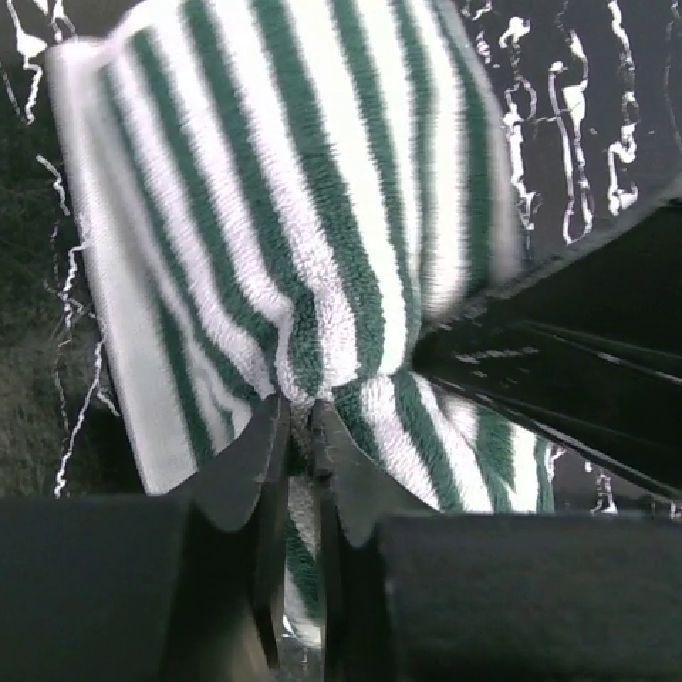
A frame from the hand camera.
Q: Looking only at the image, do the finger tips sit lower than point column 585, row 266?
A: yes
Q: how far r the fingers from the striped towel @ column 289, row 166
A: approx. 6.6 cm
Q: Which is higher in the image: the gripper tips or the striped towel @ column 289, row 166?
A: the striped towel @ column 289, row 166
